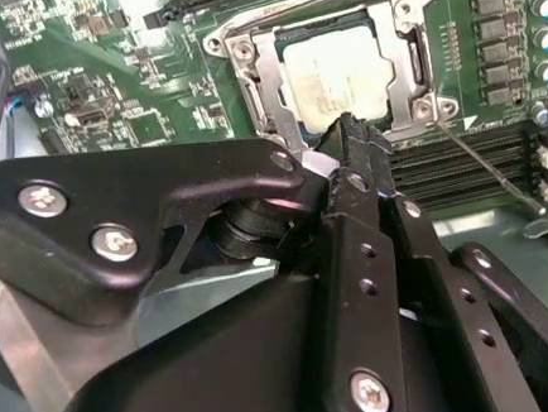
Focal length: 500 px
> Where in the image can you see the green motherboard?
<70, 41>
